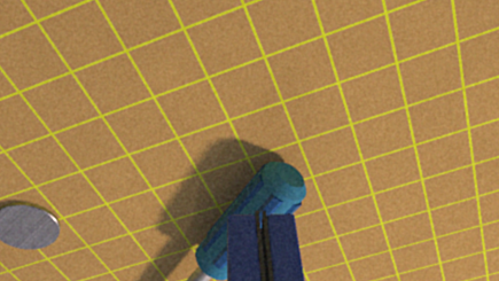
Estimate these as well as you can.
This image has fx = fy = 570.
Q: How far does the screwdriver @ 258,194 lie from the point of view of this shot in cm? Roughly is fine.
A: Roughly 19 cm
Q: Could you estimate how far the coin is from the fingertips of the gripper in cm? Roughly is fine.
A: Roughly 12 cm
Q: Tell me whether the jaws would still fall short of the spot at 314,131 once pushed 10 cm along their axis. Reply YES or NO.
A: NO
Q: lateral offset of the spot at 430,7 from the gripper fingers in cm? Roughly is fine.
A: Right: 5 cm
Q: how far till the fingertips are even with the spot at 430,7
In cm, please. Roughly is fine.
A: Roughly 7 cm
